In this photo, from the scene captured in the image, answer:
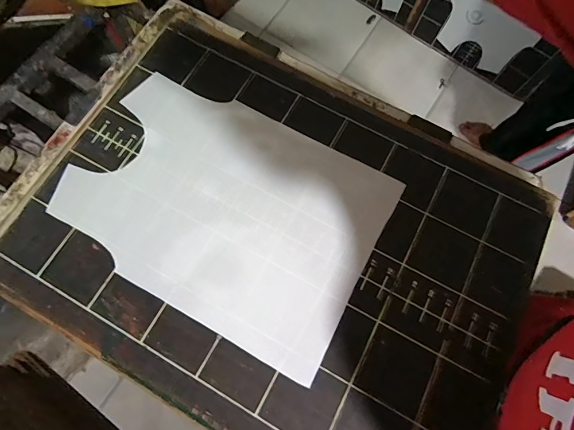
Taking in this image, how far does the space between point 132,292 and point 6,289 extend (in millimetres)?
197

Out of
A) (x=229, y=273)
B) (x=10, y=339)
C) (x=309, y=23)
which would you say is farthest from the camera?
(x=309, y=23)

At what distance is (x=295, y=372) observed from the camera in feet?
1.714

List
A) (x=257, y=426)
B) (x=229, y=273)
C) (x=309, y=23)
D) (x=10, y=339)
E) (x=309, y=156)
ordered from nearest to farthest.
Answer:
(x=257, y=426)
(x=229, y=273)
(x=309, y=156)
(x=10, y=339)
(x=309, y=23)

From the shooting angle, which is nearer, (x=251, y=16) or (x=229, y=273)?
(x=229, y=273)

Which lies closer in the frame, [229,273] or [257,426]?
[257,426]

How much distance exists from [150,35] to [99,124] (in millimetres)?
210

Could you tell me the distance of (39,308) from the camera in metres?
0.547

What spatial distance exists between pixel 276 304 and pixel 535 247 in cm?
43.5

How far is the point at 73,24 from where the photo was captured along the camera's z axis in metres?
0.724

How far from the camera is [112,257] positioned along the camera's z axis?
1.891ft

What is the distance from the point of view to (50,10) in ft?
3.030

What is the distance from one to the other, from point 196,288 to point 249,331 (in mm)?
107

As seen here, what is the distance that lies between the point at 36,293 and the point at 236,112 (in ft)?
1.429

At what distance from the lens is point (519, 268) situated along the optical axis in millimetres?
580

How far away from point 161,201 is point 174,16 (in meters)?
0.382

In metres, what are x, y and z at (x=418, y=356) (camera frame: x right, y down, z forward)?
(0.196, 0.212, 0.536)

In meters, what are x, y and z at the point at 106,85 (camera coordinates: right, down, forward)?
(-0.337, -0.243, 0.671)

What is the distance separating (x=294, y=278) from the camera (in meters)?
0.569

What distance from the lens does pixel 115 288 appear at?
56.2cm

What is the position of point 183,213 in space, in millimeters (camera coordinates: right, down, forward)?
(-174, -2, 604)

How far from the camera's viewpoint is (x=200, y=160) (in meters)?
0.627

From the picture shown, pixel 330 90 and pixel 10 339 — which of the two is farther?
pixel 10 339
